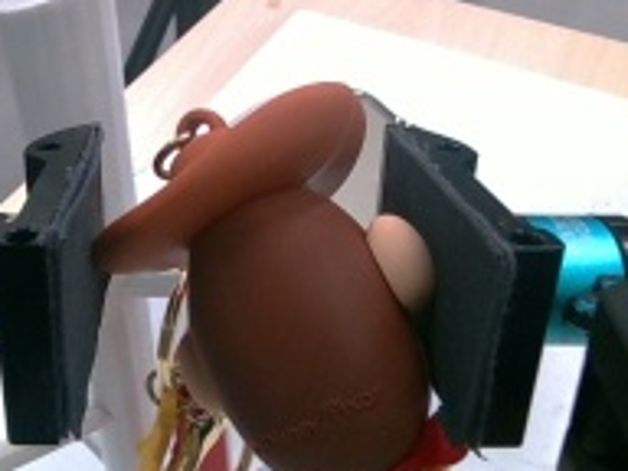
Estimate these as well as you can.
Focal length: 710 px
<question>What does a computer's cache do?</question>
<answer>It keeps frequently used data close at hand so that it can be accessed faster.</answer>
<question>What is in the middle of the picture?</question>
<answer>It's a brown figure keychain with a brown hat, seen from behind.</answer>
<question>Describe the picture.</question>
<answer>Two black gripper jaws are around a brown figure keychain with a hat and a metal ring, with a pale tabletop behind it.</answer>
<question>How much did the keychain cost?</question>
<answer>I can't tell its price from the photo.</answer>
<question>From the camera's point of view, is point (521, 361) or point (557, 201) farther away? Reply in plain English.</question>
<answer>Of point (557, 201) and point (521, 361), the one sitting further away is point (557, 201).</answer>
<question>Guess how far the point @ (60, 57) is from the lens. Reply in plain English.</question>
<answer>The depth of the point @ (60, 57) is 0.109 m.</answer>
